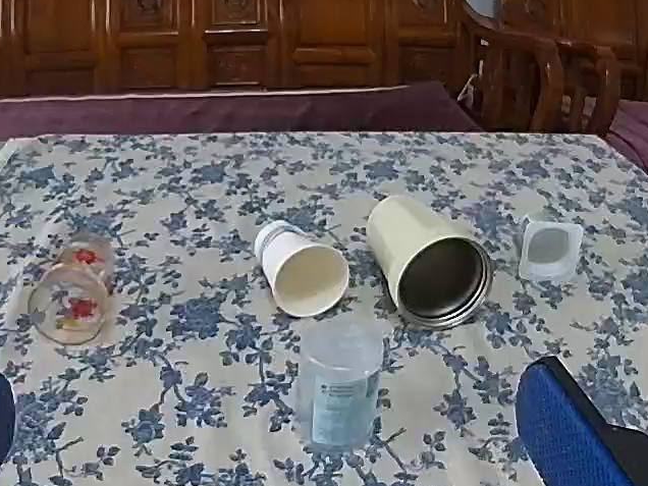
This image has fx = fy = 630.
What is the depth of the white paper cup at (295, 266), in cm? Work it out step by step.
Physical size ≈ 6.7 cm
Edge pixels: (266, 279), (337, 250)
Size in the image = √((337 − 266)² + (279 − 250)²) = 77 px
Distance = focal length × physical size ÷ size in the image = 630 × 6.7 ÷ 77 = 54.8 cm
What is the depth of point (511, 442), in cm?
40.8
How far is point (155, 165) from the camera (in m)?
0.851
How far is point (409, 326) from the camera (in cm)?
53.9
